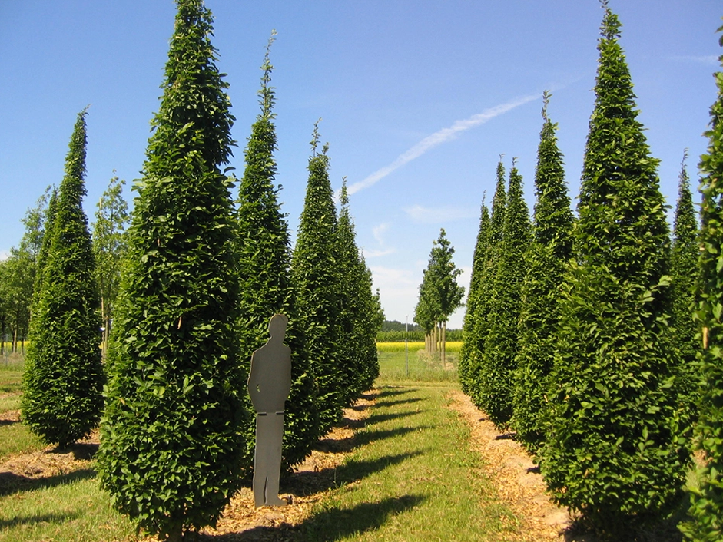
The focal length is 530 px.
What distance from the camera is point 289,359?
762 centimetres

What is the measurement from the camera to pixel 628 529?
6.63 metres

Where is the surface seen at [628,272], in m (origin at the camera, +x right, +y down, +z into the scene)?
(3.35, 0.03, 6.75)

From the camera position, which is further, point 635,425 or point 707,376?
point 635,425

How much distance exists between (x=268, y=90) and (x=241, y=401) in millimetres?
6593

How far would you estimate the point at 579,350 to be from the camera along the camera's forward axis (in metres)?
6.84

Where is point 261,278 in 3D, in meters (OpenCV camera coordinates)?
(-1.75, 0.13, 9.28)

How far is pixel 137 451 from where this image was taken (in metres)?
5.73

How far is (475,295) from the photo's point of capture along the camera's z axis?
21932 millimetres

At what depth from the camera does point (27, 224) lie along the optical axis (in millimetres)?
32689

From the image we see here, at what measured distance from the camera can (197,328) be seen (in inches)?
237

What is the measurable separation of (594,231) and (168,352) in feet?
18.2

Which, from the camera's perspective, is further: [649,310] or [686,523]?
[649,310]

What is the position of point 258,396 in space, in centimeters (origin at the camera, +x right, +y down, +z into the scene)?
(-141, 172, 725)

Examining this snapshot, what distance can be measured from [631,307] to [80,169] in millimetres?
12299

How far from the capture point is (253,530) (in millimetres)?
7364

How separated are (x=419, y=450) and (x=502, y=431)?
8.54 feet

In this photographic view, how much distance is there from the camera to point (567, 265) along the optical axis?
304 inches

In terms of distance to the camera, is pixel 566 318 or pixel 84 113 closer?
pixel 566 318

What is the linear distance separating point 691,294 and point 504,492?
9.27 m

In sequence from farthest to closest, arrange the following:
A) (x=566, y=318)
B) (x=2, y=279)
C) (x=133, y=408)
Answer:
1. (x=2, y=279)
2. (x=566, y=318)
3. (x=133, y=408)

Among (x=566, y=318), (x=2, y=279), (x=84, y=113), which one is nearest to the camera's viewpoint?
(x=566, y=318)

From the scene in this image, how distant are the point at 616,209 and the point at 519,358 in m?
4.68
